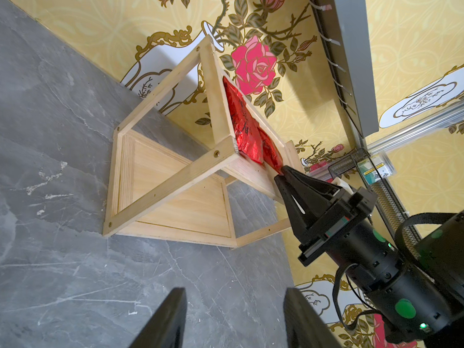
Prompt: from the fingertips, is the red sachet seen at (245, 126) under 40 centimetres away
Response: yes

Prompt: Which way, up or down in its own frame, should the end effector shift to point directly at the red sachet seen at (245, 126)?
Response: up

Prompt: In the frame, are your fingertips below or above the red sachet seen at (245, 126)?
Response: below

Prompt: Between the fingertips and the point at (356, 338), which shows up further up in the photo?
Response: the fingertips

